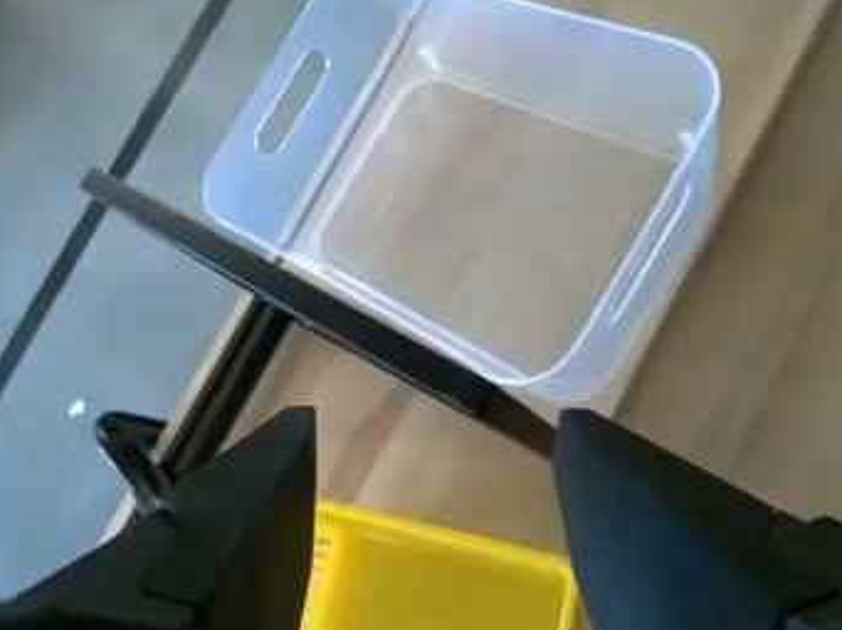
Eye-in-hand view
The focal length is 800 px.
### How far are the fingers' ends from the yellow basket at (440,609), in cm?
31.5 cm

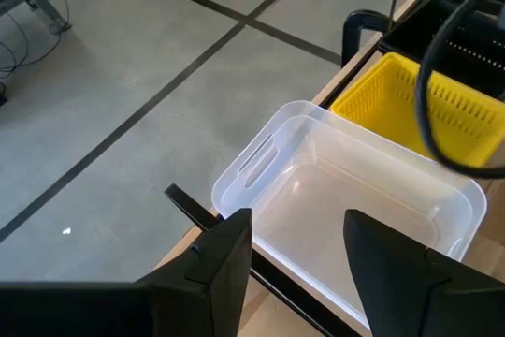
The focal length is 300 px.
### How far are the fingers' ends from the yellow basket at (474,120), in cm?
33.4 cm

